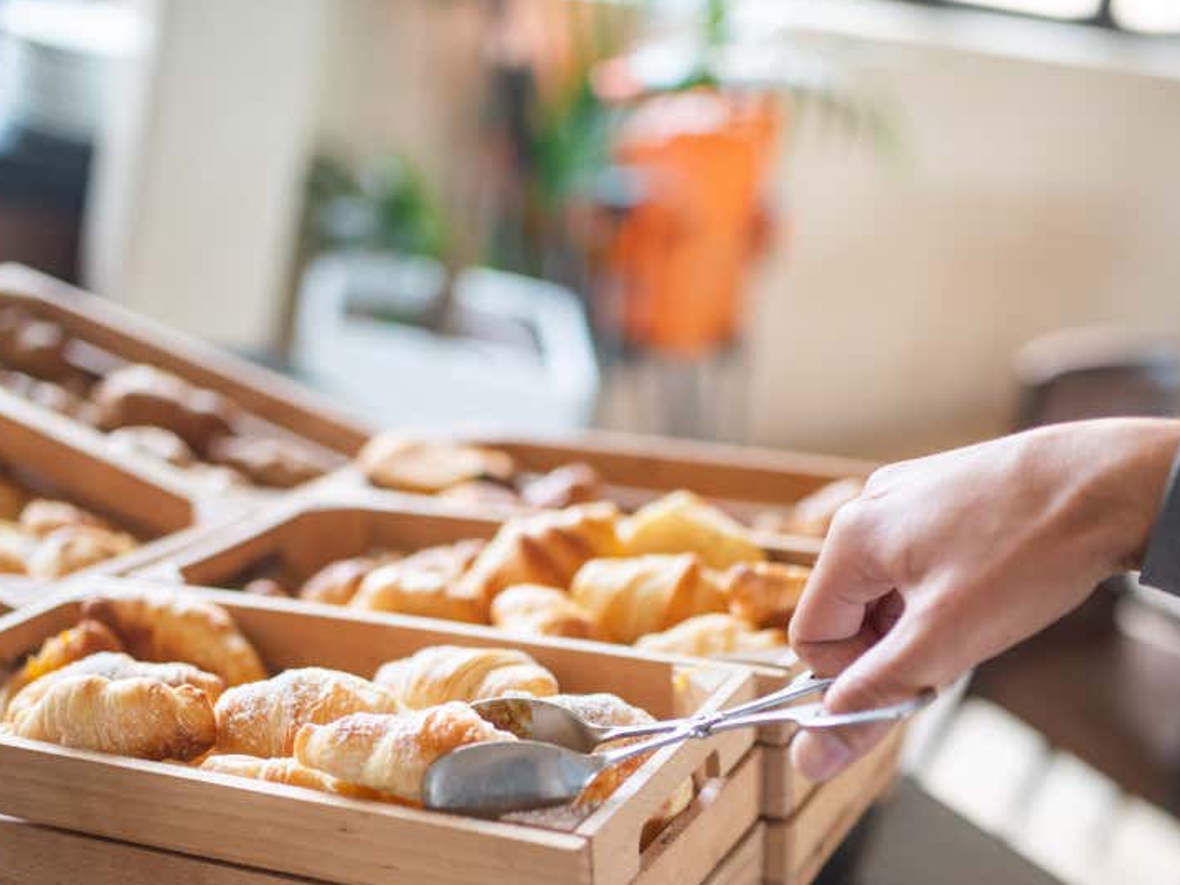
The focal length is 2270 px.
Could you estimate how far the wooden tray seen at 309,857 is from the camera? 0.934 meters.
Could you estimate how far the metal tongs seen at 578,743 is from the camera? 0.987 meters.
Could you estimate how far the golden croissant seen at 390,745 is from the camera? 0.934 meters.
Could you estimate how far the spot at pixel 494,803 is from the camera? 0.924 meters.
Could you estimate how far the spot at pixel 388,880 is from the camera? 0.925 meters.
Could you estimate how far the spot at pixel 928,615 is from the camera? 0.984 meters.
